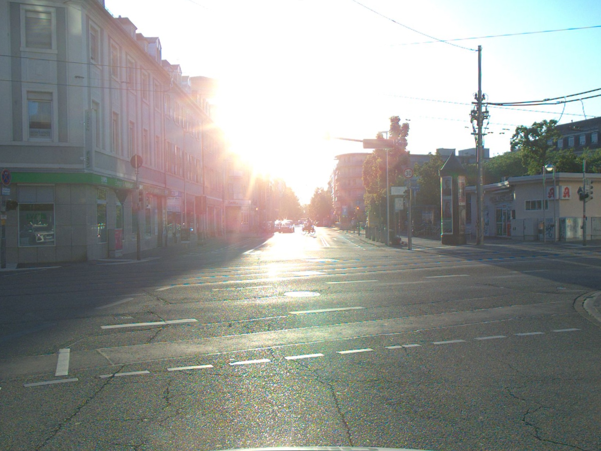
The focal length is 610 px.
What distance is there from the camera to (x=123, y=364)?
260 inches

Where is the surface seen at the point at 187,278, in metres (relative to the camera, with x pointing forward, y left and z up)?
(17.02, 3.17, -1.42)

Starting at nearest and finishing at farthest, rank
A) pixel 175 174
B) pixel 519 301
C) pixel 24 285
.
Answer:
pixel 519 301, pixel 24 285, pixel 175 174

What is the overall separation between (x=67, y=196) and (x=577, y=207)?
3011cm

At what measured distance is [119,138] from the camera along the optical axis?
31.8 meters

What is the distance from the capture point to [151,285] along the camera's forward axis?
15.4 m

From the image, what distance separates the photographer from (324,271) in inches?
716

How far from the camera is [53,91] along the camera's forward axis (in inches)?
1030

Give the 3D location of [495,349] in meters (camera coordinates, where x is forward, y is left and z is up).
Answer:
(7.37, -2.36, -1.43)

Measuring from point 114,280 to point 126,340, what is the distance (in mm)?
8805

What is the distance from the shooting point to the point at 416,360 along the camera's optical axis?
6802mm

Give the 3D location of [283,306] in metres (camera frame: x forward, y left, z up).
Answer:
(11.09, 0.31, -1.41)

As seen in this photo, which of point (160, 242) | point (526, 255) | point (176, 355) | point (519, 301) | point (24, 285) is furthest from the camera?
point (160, 242)

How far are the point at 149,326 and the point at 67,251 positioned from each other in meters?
18.8

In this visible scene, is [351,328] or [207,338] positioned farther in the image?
[351,328]

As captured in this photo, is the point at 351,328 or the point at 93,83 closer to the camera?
the point at 351,328

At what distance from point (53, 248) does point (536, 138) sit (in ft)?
146

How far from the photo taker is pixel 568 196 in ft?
124

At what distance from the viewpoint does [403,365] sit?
659 cm

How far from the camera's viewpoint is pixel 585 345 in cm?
769

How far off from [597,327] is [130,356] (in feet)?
21.7

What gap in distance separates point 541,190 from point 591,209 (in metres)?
3.27
